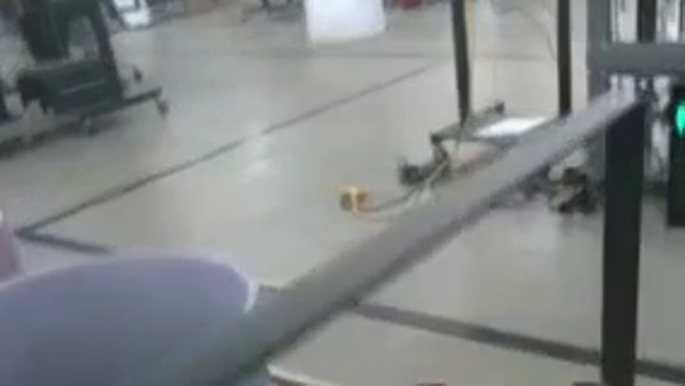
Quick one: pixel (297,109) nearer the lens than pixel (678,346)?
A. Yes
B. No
B
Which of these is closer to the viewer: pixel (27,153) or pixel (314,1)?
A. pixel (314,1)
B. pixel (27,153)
B
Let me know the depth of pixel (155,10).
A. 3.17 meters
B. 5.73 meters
B
